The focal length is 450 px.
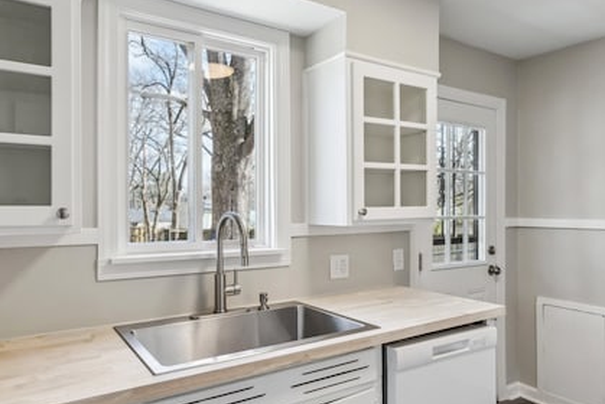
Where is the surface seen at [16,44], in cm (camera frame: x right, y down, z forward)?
(-84, -46, 125)

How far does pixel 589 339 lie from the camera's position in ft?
9.88

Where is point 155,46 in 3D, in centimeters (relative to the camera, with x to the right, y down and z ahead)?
(-65, -67, 190)

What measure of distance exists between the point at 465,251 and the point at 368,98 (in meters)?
1.52

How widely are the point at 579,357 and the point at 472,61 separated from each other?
6.83 feet

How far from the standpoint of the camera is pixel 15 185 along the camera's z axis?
4.11ft

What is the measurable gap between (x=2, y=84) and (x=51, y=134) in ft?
0.63

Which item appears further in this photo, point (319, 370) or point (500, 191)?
point (500, 191)

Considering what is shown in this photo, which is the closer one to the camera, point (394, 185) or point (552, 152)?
point (394, 185)

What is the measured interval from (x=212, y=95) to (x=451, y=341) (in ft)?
4.86

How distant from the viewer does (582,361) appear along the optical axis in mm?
3045

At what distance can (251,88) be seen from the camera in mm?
2196

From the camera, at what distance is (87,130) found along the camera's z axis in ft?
5.35

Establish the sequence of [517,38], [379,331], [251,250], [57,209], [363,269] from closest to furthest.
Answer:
[57,209] → [379,331] → [251,250] → [363,269] → [517,38]

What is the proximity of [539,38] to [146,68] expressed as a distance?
253 cm

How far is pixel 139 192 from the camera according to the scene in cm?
184

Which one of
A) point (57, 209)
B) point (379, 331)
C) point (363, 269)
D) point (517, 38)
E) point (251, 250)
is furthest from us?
point (517, 38)

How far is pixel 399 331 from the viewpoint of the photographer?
1.67 m

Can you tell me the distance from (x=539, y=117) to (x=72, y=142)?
3.14 metres

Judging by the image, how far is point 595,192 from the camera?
3.04 meters

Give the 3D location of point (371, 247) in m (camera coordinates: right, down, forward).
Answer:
(0.37, 0.25, 2.46)

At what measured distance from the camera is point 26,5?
1.27 metres

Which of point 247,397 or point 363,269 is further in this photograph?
point 363,269
